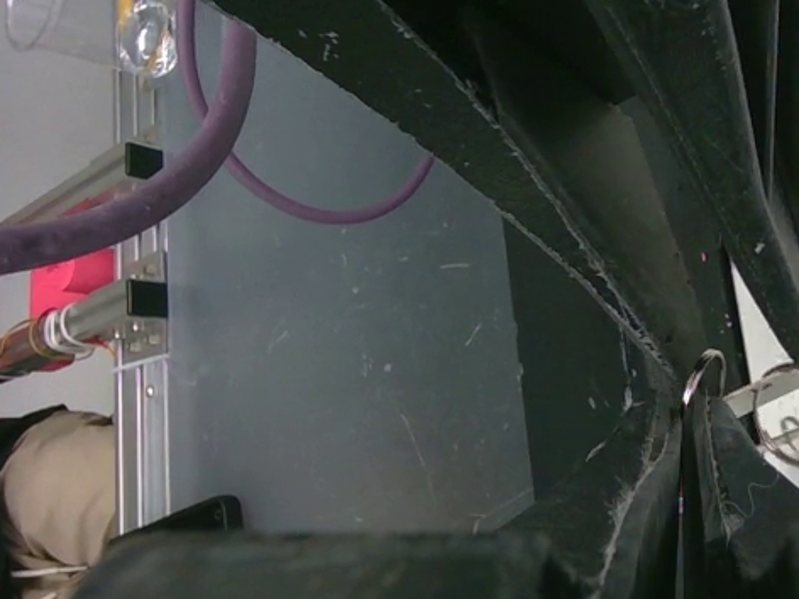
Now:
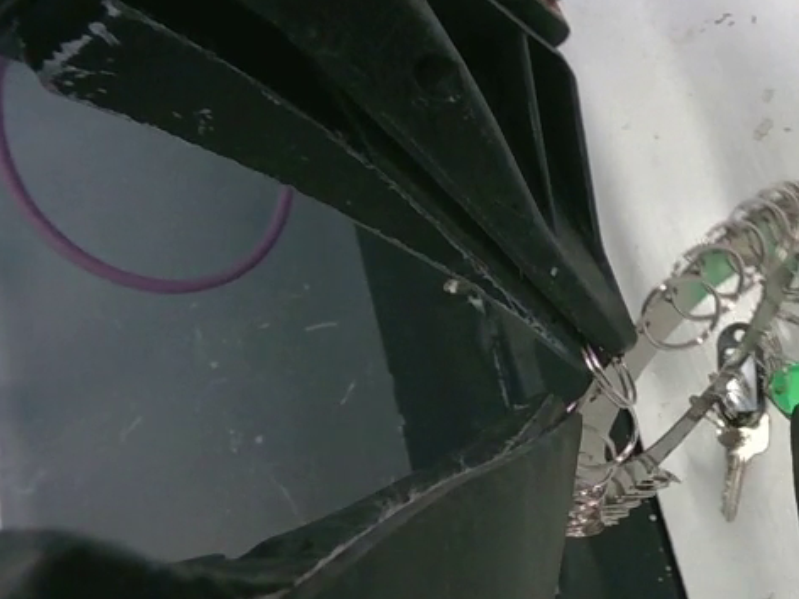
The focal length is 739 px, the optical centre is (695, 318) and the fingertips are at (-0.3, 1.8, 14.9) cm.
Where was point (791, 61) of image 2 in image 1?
out of view
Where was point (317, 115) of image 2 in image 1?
[451, 55]
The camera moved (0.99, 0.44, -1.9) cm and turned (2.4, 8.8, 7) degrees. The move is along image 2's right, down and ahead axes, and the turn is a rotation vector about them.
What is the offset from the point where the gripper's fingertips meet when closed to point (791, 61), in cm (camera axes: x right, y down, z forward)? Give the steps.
Match in image 1: out of view, so can't triangulate
Depth ~ 35.1 cm
Right of the camera = (x - centre x) * depth / focal length = (791 - 695) * 35.1 / 739 = 4.6 cm
Down from the camera = (y - centre y) * depth / focal length = (61 - 318) * 35.1 / 739 = -12.2 cm
From the fingertips = (right, down, depth) - fingertips = (4.6, -12.2, 35.1) - (-0.3, 1.8, 14.9) = (4.9, -14.0, 20.2) cm
Is that point where the fingertips would close? no
